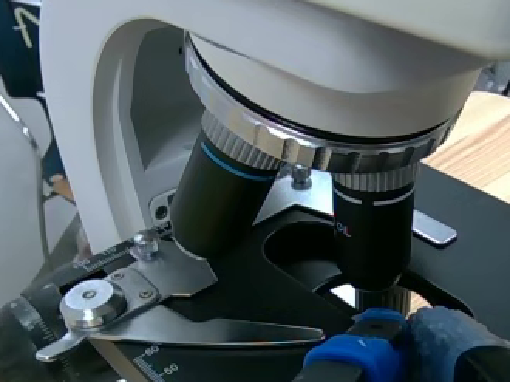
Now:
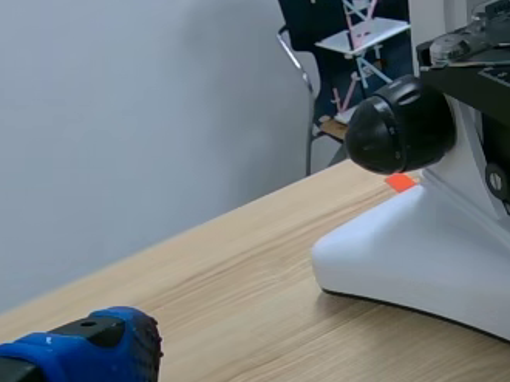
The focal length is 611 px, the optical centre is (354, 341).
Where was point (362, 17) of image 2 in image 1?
hidden
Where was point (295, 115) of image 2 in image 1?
[24, 167]
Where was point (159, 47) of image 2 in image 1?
out of view
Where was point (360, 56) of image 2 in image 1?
hidden
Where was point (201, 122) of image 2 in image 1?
out of view
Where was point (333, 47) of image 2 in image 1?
hidden
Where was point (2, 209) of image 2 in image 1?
out of view
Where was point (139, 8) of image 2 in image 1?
out of view
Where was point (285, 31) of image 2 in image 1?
out of view
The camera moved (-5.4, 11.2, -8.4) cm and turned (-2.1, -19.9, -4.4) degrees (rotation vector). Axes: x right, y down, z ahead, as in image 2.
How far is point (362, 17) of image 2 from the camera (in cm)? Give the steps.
Same point in image 1: hidden, so can't triangulate
Depth ≈ 130.2 cm
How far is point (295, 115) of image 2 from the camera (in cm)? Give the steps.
Same point in image 1: (24, 167)
Lens distortion: small
Corrected for the turn = (24, 167) rotated by (2.1, 19.9, 4.4) degrees = (274, 148)
Disparity in y = 148 - 115 = 33 px
Pixels from centre = 148 - 341 = -193 px
Depth = (focal length * move down - pixels from centre * move ahead) / disparity = (611 * 11.2 - (-193) * (-8.4)) / 33 = (6843.2 - 1621.2) / 33 = 5222 / 33 = 158.2 cm
